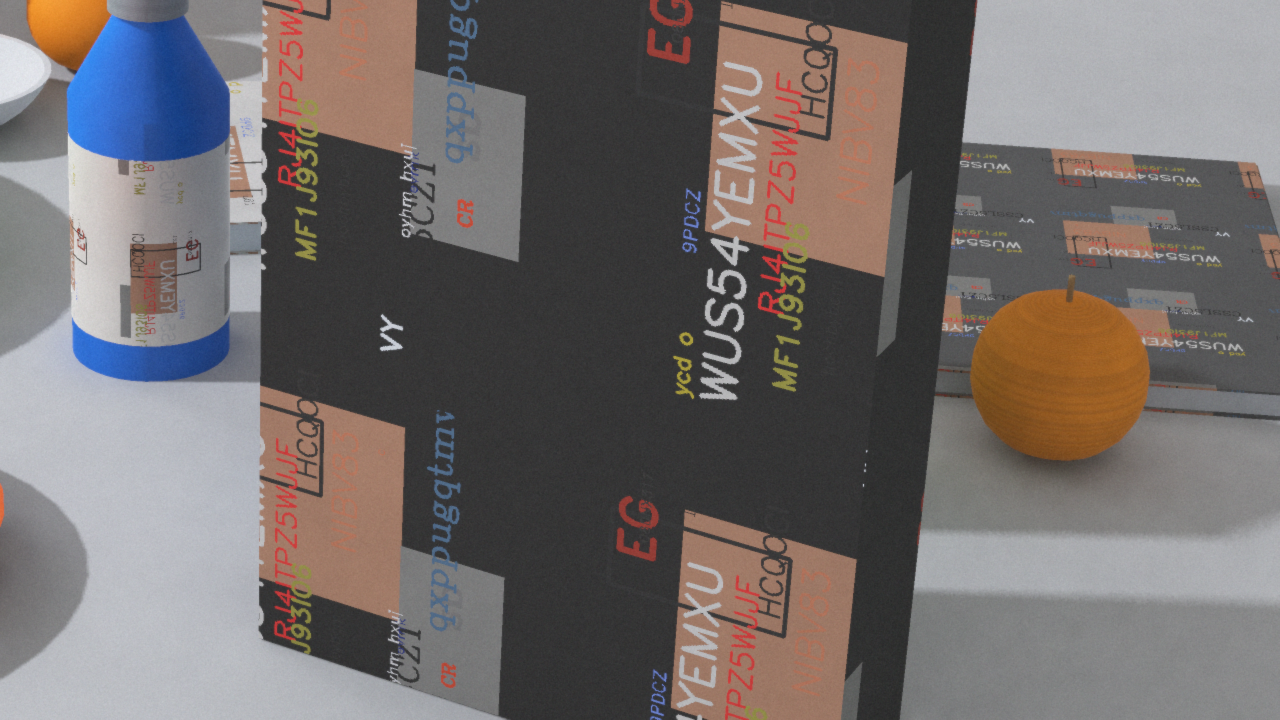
The bottle at pixel x=149, y=198 sits 1232 mm from the camera.
From the bottle at pixel x=149, y=198 to the surface at x=282, y=238 it is 209 mm.
Between the surface at x=655, y=441 and the surface at x=57, y=373, the one more in the foreground is the surface at x=655, y=441.
The range from the camera to the surface at x=243, y=50 is 1574 mm.
From the lens, the surface at x=461, y=290 is about 1013 mm away.
Ranking the surface at x=282, y=238 and the surface at x=222, y=200 by depth, the farther comes out as the surface at x=222, y=200.
